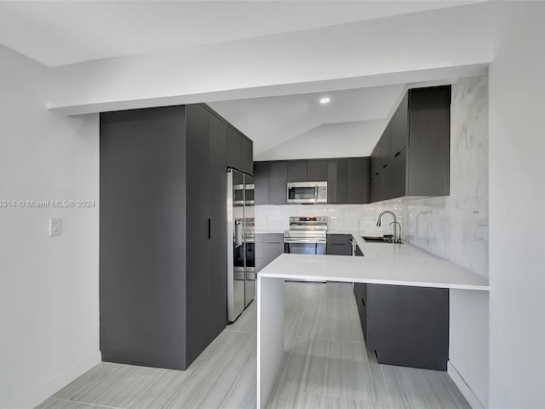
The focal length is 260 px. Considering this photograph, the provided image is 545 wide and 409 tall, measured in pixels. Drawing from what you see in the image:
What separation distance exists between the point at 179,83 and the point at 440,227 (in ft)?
7.44

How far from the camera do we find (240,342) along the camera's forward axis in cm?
255

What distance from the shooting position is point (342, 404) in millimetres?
1708

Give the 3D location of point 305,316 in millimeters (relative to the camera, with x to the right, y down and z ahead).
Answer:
(403, 1343, 3161)

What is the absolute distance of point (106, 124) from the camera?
225cm

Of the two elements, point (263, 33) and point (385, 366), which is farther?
point (385, 366)

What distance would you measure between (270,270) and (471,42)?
1657 millimetres

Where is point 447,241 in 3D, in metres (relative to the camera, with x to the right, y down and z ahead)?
(1.38, 0.29, 2.03)

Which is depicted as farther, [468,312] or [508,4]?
[468,312]

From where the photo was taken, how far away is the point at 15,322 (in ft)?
5.52

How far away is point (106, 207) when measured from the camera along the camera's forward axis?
2263 millimetres

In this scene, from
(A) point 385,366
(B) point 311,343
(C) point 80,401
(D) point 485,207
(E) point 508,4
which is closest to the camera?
(E) point 508,4

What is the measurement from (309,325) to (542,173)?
252cm

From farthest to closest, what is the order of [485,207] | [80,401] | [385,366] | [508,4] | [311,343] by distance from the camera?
[311,343], [385,366], [80,401], [485,207], [508,4]

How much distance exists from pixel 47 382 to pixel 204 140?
6.92 feet

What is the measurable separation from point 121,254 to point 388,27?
8.08ft

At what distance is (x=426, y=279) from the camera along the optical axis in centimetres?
146

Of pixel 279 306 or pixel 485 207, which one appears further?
pixel 279 306

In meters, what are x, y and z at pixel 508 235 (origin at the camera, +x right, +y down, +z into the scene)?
(1.03, 0.14, 1.13)

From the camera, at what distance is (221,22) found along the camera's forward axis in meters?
1.45

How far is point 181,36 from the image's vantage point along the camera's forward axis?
157cm

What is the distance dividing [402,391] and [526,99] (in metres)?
1.91

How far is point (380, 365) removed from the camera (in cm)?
214
